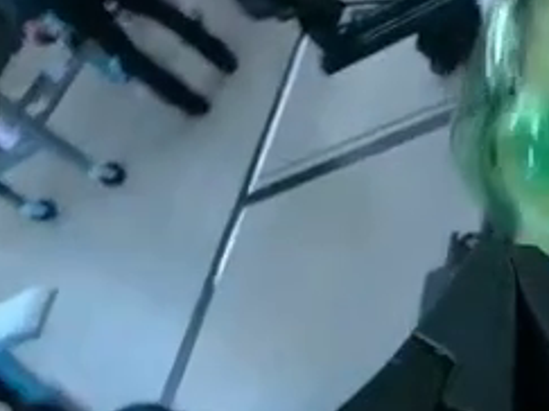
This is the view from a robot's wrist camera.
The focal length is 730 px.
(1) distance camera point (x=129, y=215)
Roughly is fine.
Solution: Approx. 11 feet.
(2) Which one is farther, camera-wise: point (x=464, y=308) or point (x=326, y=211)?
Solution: Point (x=326, y=211).
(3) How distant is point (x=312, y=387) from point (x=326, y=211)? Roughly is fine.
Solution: Approx. 2 feet.
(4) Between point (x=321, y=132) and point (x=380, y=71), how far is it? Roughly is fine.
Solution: Approx. 1 foot.
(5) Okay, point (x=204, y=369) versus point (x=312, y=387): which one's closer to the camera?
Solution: Point (x=312, y=387).
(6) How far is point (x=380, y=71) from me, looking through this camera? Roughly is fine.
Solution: Approx. 9 feet.
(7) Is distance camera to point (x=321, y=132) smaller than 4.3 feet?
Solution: No.
